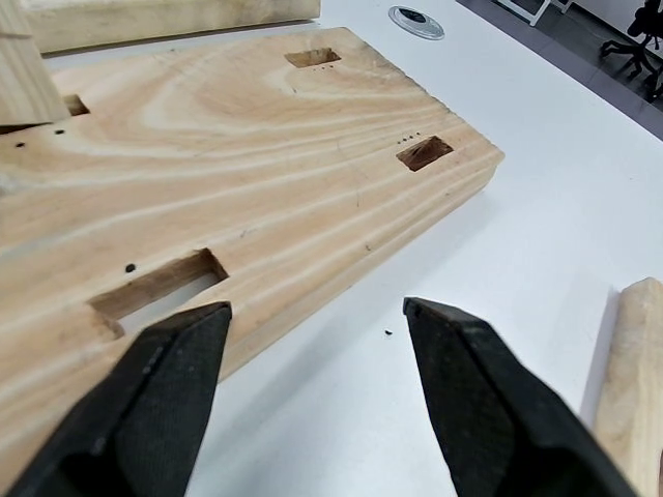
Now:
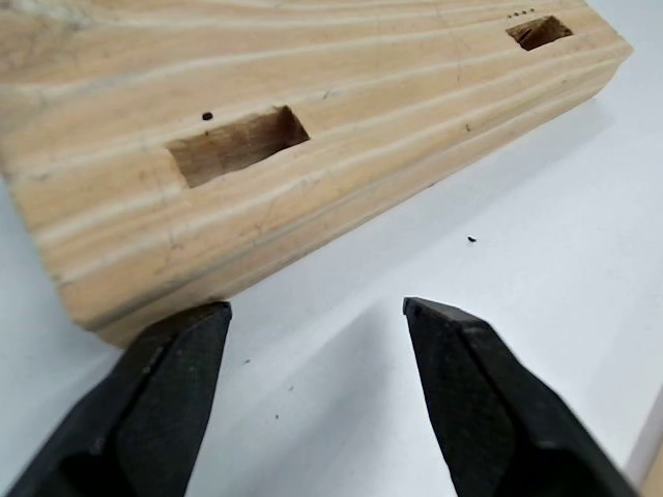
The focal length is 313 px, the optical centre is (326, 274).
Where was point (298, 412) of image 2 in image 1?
out of view
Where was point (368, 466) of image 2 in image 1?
out of view
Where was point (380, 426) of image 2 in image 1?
out of view
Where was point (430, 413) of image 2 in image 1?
on the gripper
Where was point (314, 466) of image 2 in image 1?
out of view
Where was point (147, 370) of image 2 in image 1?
on the gripper
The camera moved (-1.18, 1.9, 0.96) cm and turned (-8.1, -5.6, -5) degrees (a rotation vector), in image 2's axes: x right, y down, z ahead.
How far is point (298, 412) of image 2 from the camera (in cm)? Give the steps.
In image 1: out of view, so can't triangulate
Depth ~ 10.0 cm
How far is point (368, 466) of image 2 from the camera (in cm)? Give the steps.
In image 1: out of view, so can't triangulate
Depth ~ 9.9 cm
